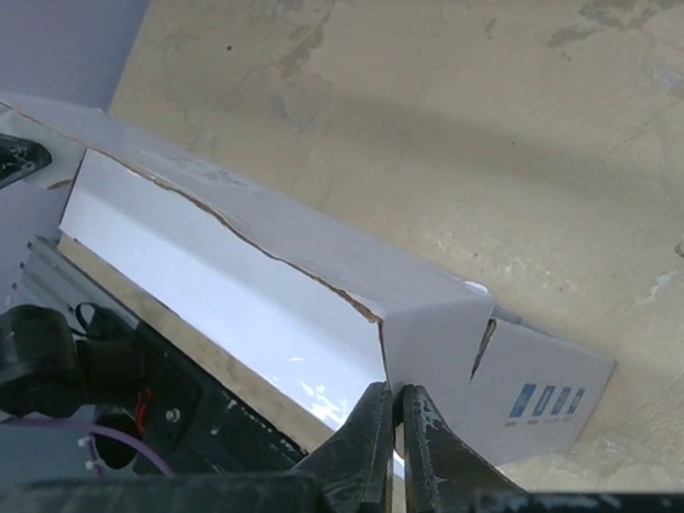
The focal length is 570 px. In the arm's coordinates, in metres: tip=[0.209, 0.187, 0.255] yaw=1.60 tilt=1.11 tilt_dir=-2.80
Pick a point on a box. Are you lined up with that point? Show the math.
Box: pixel (334, 313)
Where the gripper would land if it went straight down: (608, 411)
Gap right in the image ≈ -0.041 m
Gap up in the image ≈ 0.031 m
Image right, in the arm's axes = (cos(yaw), sin(yaw)) = (cos(1.60), sin(1.60)) = (-0.029, 1.000)
Image up, in the arm's axes = (-sin(yaw), cos(yaw)) = (-1.000, -0.029)
Move = gap right * image right + gap up * image up = -0.041 * (-0.029, 1.000) + 0.031 * (-1.000, -0.029) = (-0.030, -0.042) m
Target = tip + move = (0.209, 0.187) + (-0.030, -0.042) = (0.179, 0.145) m
Distance to move = sqrt((-0.030)^2 + (-0.042)^2) = 0.052 m
Lined up (within 0.02 m)? 0.052 >= 0.02, so no
